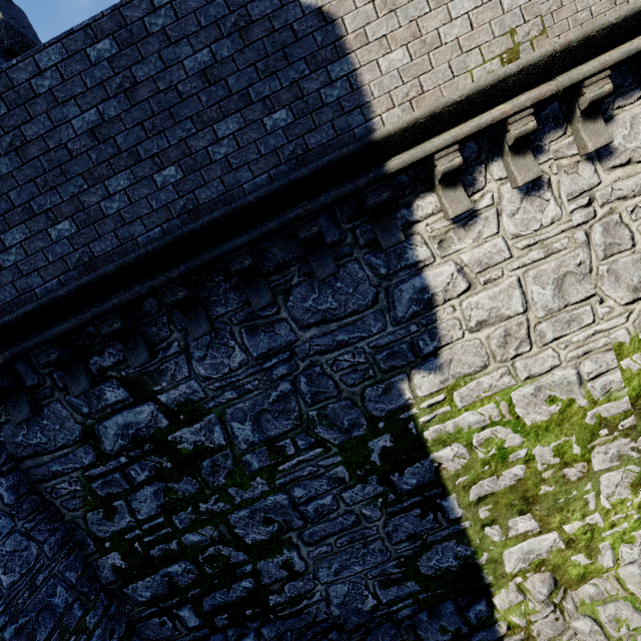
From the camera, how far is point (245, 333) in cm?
480

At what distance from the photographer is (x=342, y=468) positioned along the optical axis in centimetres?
521

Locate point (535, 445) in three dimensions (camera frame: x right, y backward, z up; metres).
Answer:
(3.49, -5.21, -2.03)

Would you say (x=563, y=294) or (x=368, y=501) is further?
(x=368, y=501)

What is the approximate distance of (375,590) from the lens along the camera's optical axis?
18.5ft

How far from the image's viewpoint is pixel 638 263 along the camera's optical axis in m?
4.73

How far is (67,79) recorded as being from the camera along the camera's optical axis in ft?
12.2

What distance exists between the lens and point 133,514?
17.4ft

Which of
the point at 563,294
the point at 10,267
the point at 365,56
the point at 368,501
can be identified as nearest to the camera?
the point at 365,56

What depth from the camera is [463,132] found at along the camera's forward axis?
3967mm

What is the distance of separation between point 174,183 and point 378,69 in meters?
2.78

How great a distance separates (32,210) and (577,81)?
688 centimetres

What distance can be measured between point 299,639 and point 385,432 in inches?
163

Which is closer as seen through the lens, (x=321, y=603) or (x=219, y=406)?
(x=219, y=406)

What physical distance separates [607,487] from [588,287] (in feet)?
11.3

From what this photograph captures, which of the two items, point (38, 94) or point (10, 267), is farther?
point (10, 267)

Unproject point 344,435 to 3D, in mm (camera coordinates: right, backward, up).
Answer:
(376, -5117, -1831)

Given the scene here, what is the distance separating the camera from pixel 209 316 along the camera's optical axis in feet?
15.5

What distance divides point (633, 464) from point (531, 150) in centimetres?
531

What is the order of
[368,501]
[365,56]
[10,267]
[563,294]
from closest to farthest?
[365,56] < [10,267] < [563,294] < [368,501]

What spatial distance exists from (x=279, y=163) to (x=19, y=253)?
348 centimetres

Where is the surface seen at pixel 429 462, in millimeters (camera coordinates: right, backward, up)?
(1772, -5227, -2311)

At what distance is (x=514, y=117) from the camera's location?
3.99 meters
